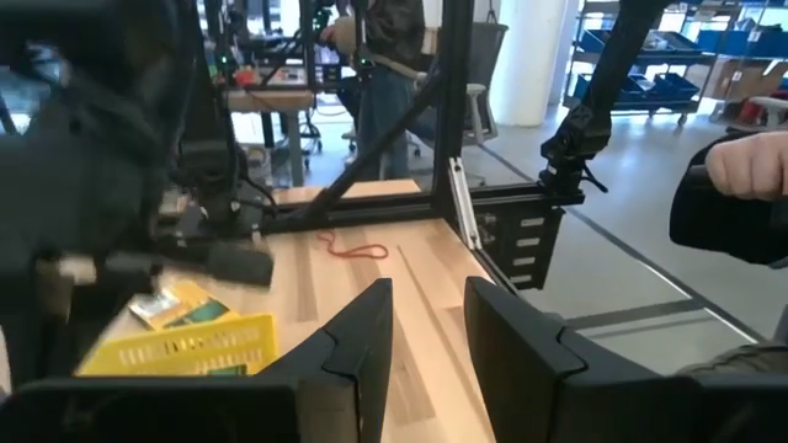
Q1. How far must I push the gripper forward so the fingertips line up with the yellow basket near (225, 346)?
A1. 213 millimeters.

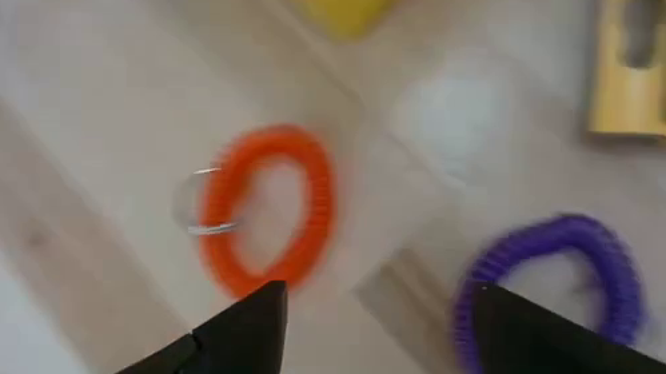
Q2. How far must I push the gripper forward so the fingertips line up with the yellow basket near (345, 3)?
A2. 47 millimeters.

